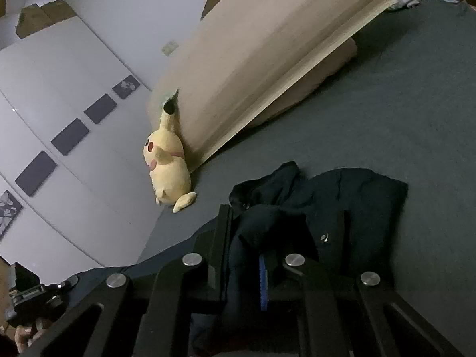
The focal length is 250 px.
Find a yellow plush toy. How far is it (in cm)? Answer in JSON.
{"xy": [162, 149], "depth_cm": 88.9}
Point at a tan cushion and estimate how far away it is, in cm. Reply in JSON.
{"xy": [305, 3], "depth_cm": 57.9}
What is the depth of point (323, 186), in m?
0.41
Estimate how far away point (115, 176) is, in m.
1.71
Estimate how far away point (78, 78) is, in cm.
180.4
